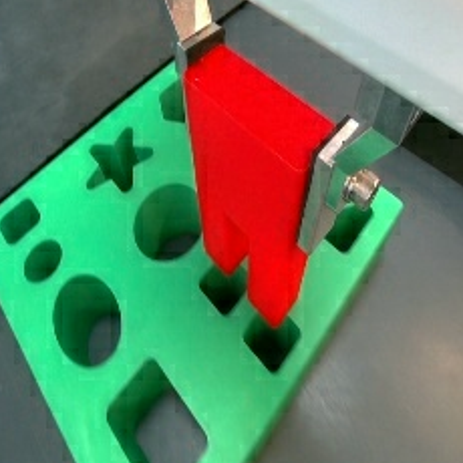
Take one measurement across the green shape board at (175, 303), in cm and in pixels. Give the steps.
True size ≈ 24.1 cm
Edge pixels: (6, 202), (300, 377)
Size in pixels = √((300 − 6)² + (377 − 202)²) = 342 px
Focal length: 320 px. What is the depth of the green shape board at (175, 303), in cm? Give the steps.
Depth = focal length × true size ÷ size in pixels = 320 × 24.1 ÷ 342 = 22.5 cm
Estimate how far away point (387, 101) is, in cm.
8.4
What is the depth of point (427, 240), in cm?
26.4
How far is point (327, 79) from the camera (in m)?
0.364
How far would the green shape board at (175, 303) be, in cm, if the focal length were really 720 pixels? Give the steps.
Depth = focal length × true size ÷ size in pixels = 720 × 24.1 ÷ 342 = 50.7 cm
